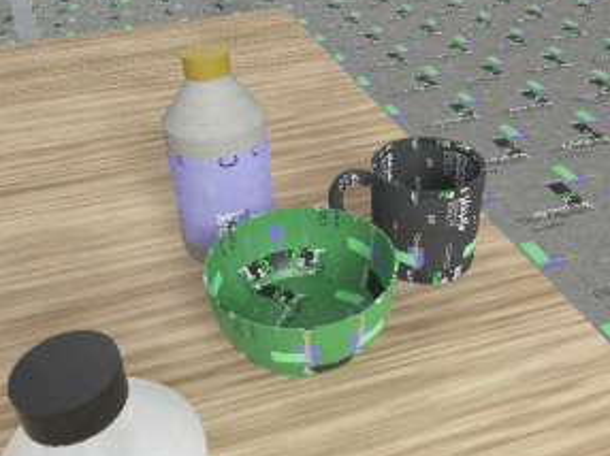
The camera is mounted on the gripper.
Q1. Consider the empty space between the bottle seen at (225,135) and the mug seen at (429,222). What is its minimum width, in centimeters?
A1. 4.0

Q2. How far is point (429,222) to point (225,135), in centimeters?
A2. 13.6

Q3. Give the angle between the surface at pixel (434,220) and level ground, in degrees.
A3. 89

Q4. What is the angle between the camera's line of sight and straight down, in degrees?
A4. 54

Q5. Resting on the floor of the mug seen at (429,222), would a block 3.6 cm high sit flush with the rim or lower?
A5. Yes

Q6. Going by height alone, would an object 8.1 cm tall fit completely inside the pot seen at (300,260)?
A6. No

